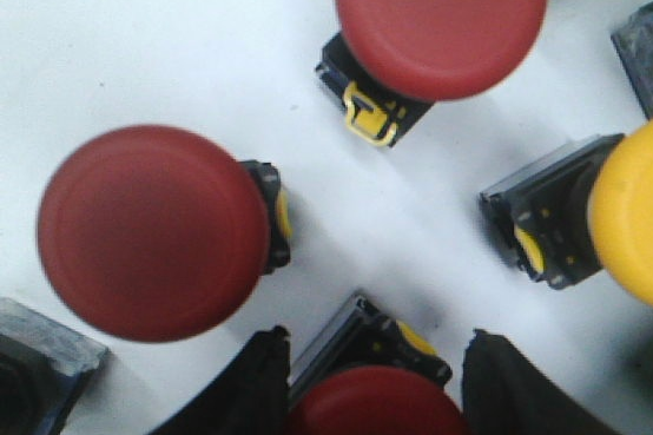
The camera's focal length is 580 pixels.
**I need the width of the red button seen at x=153, y=234.**
roughly 38 mm

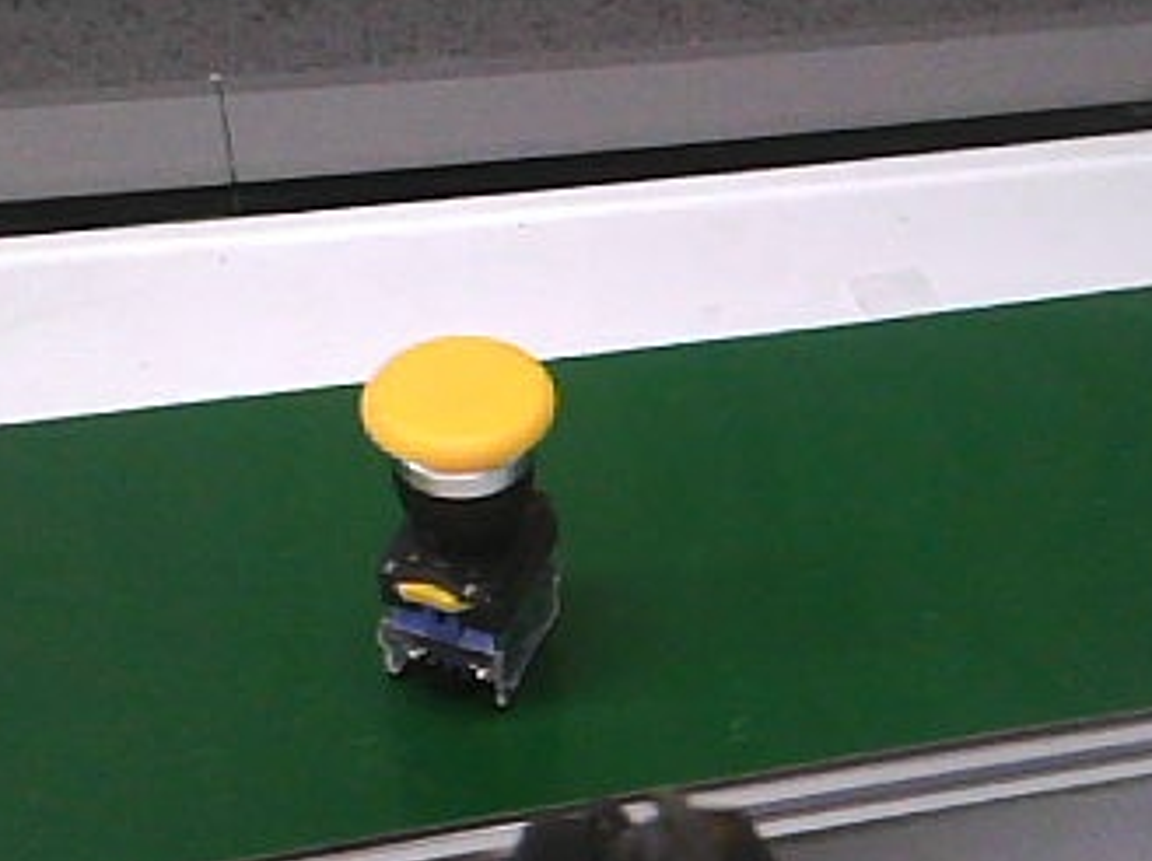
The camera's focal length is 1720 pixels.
**I need the width of the yellow button seen at x=463, y=400.**
roughly 38 mm

